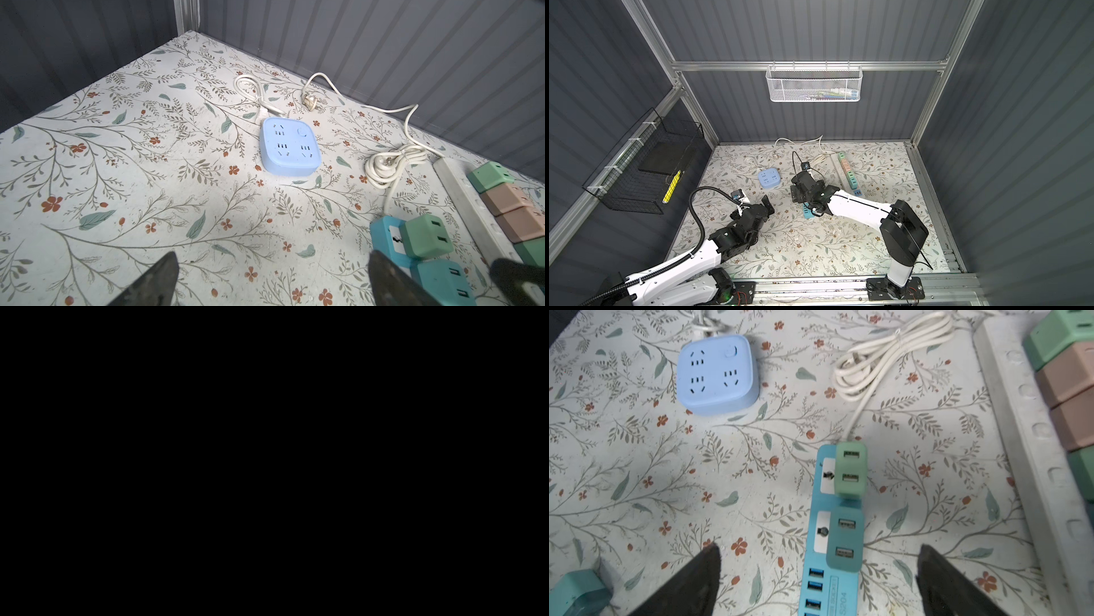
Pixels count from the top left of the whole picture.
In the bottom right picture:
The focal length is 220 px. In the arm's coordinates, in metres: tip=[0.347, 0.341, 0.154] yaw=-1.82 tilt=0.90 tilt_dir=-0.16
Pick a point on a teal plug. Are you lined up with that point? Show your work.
Teal plug: at (845, 539)
Going straight down, the gripper lands at: (827, 549)
Gap right in the picture ≈ 0.013 m
Gap up in the picture ≈ 0.006 m
Picture right, in the arm's axes = (cos(yaw), sin(yaw)) = (cos(-1.82), sin(-1.82)) = (-0.247, -0.969)
Picture up, in the arm's axes = (-sin(yaw), cos(yaw)) = (0.969, -0.247)
Move = gap right × picture right + gap up × picture up = 0.013 × (-0.247, -0.969) + 0.006 × (0.969, -0.247) = (0.003, -0.014) m
New position = tip + move = (0.347, 0.341) + (0.003, -0.014) = (0.350, 0.327) m
Distance to move = √(0.003² + (-0.014)²) = 0.014 m
Lined up (within 0.02 m)? 0.014 < 0.02, so yes
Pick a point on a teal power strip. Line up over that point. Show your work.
Teal power strip: at (832, 592)
Going straight down, the gripper lands at: (827, 549)
Gap right in the picture ≈ -0.001 m
Gap up in the picture ≈ -0.033 m
Picture right, in the arm's axes = (cos(yaw), sin(yaw)) = (cos(-1.82), sin(-1.82)) = (-0.247, -0.969)
Picture up, in the arm's axes = (-sin(yaw), cos(yaw)) = (0.969, -0.247)
Move = gap right × picture right + gap up × picture up = -0.001 × (-0.247, -0.969) + (-0.033) × (0.969, -0.247) = (-0.032, 0.009) m
New position = tip + move = (0.347, 0.341) + (-0.032, 0.009) = (0.315, 0.350) m
Distance to move = √((-0.032)² + 0.009²) = 0.033 m
Lined up to begin with (within 0.02 m)? 0.033 ≥ 0.02, so no
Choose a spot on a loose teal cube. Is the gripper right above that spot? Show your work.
Loose teal cube: at (574, 599)
Going straight down, the gripper lands at: (827, 549)
Gap right in the picture ≈ -0.249 m
Gap up in the picture ≈ -0.042 m
Picture right, in the arm's axes = (cos(yaw), sin(yaw)) = (cos(-1.82), sin(-1.82)) = (-0.247, -0.969)
Picture up, in the arm's axes = (-sin(yaw), cos(yaw)) = (0.969, -0.247)
Move = gap right × picture right + gap up × picture up = -0.249 × (-0.247, -0.969) + (-0.042) × (0.969, -0.247) = (0.021, 0.252) m
New position = tip + move = (0.347, 0.341) + (0.021, 0.252) = (0.368, 0.593) m
Distance to move = √(0.021² + 0.252²) = 0.253 m
Lined up (within 0.02 m)? 0.253 ≥ 0.02, so no
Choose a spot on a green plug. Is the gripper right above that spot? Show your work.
Green plug: at (851, 468)
Going straight down, the gripper lands at: (827, 549)
Gap right in the picture ≈ 0.020 m
Gap up in the picture ≈ 0.055 m
Picture right, in the arm's axes = (cos(yaw), sin(yaw)) = (cos(-1.82), sin(-1.82)) = (-0.247, -0.969)
Picture up, in the arm's axes = (-sin(yaw), cos(yaw)) = (0.969, -0.247)
Move = gap right × picture right + gap up × picture up = 0.020 × (-0.247, -0.969) + 0.055 × (0.969, -0.247) = (0.048, -0.033) m
New position = tip + move = (0.347, 0.341) + (0.048, -0.033) = (0.395, 0.308) m
Distance to move = √(0.048² + (-0.033)²) = 0.058 m
Lined up (within 0.02 m)? 0.058 ≥ 0.02, so no
